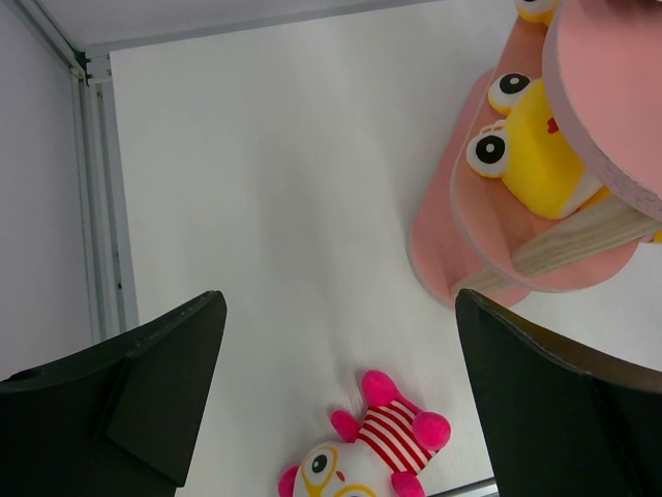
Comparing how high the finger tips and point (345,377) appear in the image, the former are higher.
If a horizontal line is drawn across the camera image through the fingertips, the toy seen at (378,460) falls below it.
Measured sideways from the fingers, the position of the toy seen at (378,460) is 4.1cm to the right.
